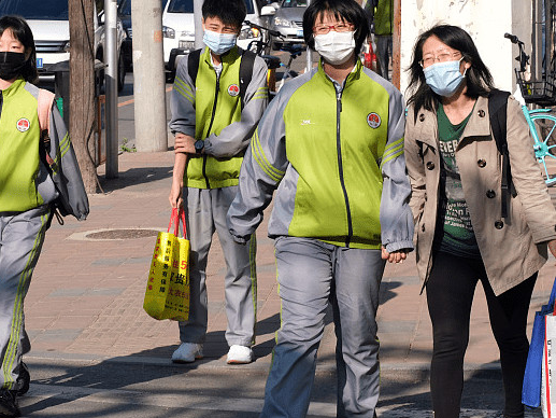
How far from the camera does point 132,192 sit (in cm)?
1338

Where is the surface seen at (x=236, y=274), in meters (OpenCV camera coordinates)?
(-0.23, 0.36, 6.85)

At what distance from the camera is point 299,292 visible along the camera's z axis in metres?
4.98

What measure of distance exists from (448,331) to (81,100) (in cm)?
914

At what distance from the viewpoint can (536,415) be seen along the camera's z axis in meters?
5.85

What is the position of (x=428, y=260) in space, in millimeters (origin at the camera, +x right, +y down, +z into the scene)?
(585, 198, 4875)

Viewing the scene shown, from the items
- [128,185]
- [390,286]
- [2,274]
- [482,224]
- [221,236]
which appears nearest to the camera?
[482,224]

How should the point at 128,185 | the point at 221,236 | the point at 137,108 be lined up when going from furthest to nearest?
1. the point at 137,108
2. the point at 128,185
3. the point at 221,236

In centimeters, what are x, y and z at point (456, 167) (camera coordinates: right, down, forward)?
(69, -16, 486)

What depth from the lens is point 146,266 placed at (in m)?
9.53

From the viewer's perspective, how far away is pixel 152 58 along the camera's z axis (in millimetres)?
16072

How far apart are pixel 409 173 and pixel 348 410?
995mm

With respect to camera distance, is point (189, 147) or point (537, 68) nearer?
point (189, 147)

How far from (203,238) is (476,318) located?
1.87m

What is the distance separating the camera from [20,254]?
19.1 ft

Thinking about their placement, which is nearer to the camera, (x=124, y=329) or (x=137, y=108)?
(x=124, y=329)

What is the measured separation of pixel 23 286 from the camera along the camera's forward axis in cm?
588

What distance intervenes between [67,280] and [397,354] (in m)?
3.16

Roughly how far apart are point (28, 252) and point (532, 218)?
2.37m

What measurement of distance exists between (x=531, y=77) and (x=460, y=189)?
9.64m

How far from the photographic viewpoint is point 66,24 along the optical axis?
74.1 ft

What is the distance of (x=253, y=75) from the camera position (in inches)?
267

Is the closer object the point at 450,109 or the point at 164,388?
the point at 450,109
